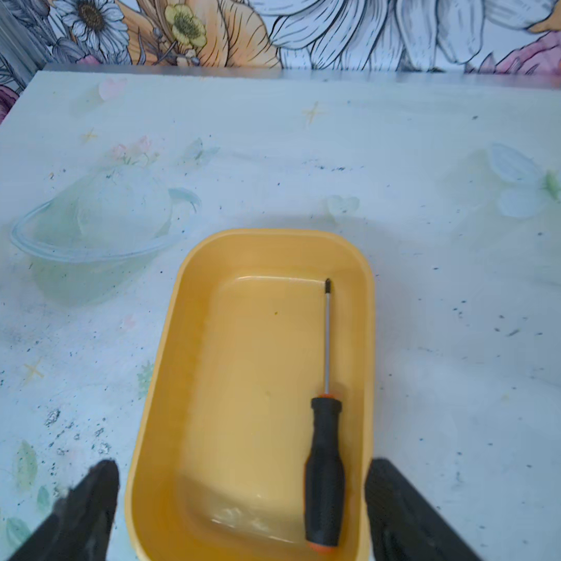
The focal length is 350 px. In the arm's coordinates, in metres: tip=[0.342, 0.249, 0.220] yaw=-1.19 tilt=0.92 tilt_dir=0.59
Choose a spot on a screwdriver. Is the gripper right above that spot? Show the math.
Screwdriver: at (326, 418)
Spot straight below the gripper: (307, 452)
Offset right in the picture: about 0.016 m
Offset up in the picture: about 0.022 m
Picture right, in the arm's axes = (cos(yaw), sin(yaw)) = (cos(-1.19), sin(-1.19)) = (0.372, -0.928)
Picture up, in the arm's axes = (-sin(yaw), cos(yaw)) = (0.928, 0.372)
Move = offset right * picture right + offset up * picture up = 0.016 * (0.372, -0.928) + 0.022 * (0.928, 0.372) = (0.026, -0.007) m
New position = tip + move = (0.342, 0.249) + (0.026, -0.007) = (0.368, 0.242) m
Length of the move = sqrt(0.026^2 + (-0.007)^2) = 0.027 m
Lined up (within 0.02 m)? 0.027 >= 0.02, so no
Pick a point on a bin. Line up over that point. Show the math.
Bin: at (238, 381)
Spot straight below the gripper: (307, 452)
Offset right in the picture: about -0.060 m
Offset up in the picture: about 0.054 m
Picture right, in the arm's axes = (cos(yaw), sin(yaw)) = (cos(-1.19), sin(-1.19)) = (0.372, -0.928)
Picture up, in the arm's axes = (-sin(yaw), cos(yaw)) = (0.928, 0.372)
Move = offset right * picture right + offset up * picture up = -0.060 * (0.372, -0.928) + 0.054 * (0.928, 0.372) = (0.028, 0.076) m
New position = tip + move = (0.342, 0.249) + (0.028, 0.076) = (0.370, 0.325) m
Length of the move = sqrt(0.028^2 + 0.076^2) = 0.081 m
Lined up already (within 0.02 m)? 0.081 >= 0.02, so no
